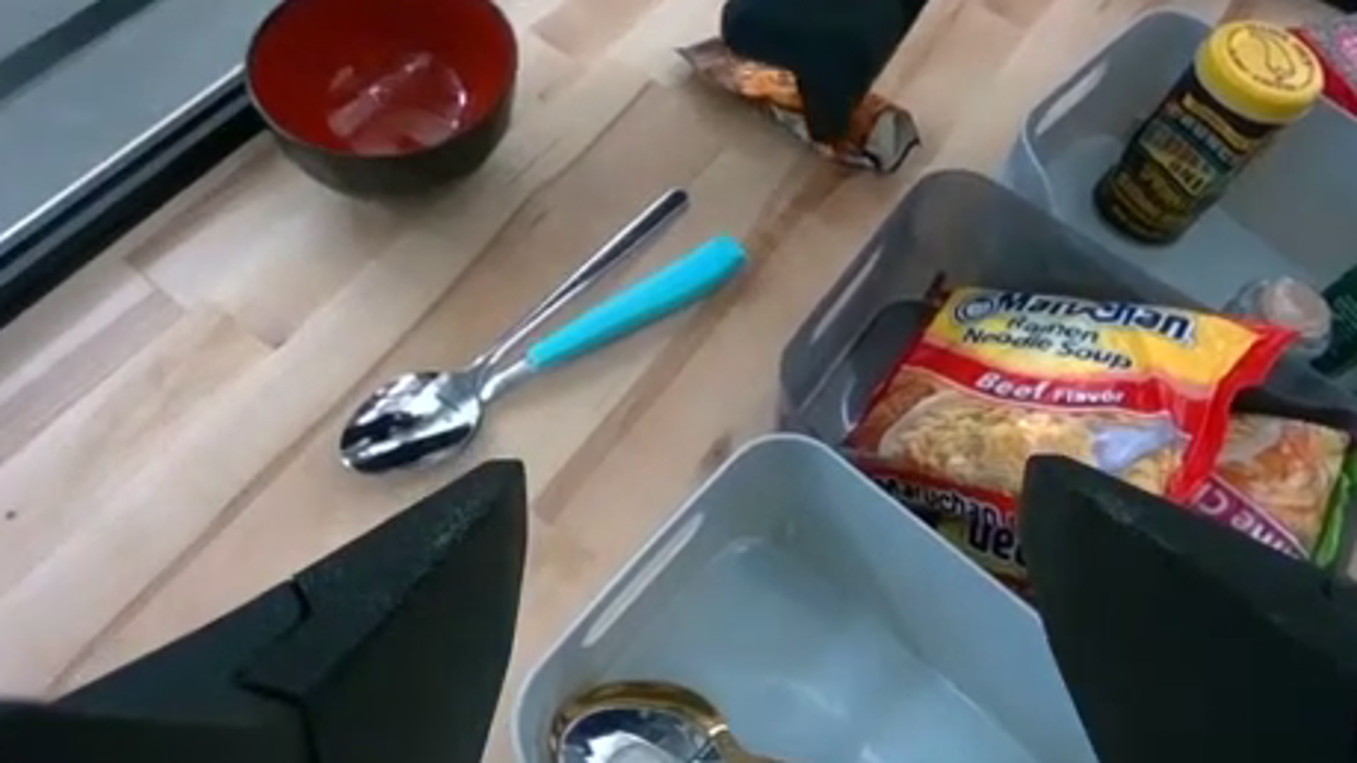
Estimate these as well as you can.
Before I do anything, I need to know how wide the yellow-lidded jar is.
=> Close to 0.046 m.
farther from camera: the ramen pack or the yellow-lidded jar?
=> The yellow-lidded jar sits farther back.
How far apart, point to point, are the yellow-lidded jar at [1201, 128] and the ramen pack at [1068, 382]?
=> Around 0.152 m, point to point.
